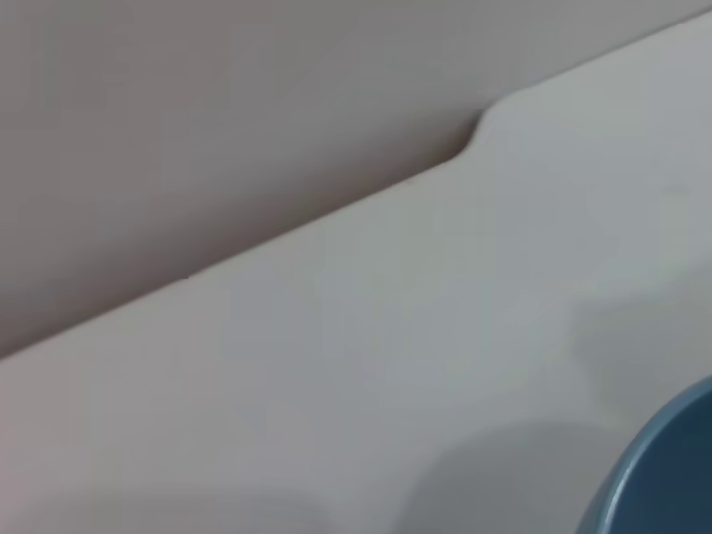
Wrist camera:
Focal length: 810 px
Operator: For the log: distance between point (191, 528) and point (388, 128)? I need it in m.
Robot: 0.211
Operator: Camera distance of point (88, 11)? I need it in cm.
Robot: 24.9
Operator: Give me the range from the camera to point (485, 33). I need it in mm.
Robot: 394
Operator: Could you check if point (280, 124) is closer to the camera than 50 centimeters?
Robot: Yes
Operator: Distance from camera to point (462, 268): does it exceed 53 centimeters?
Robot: No
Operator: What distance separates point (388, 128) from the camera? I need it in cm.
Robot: 39.6
